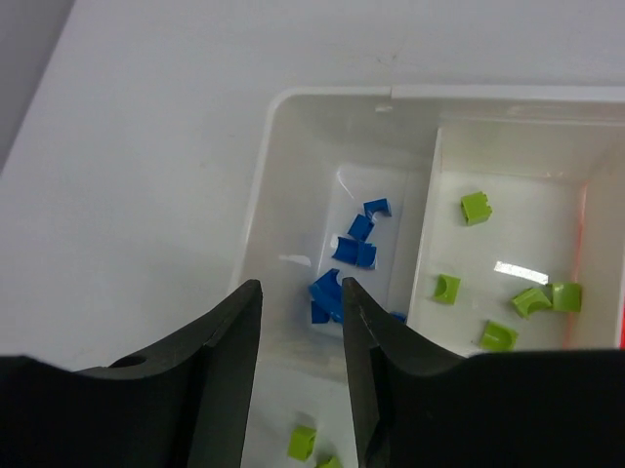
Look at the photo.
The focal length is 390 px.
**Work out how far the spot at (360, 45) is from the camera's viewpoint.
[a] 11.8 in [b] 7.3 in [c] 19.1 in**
a

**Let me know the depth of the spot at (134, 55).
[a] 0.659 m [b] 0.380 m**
b

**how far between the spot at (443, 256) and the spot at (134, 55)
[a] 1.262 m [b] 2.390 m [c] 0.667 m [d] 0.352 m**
d

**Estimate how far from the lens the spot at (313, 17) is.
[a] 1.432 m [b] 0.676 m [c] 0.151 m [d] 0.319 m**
d

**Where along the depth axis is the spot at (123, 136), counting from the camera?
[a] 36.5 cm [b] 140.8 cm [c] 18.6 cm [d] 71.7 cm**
a

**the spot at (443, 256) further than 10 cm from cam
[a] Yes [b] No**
a

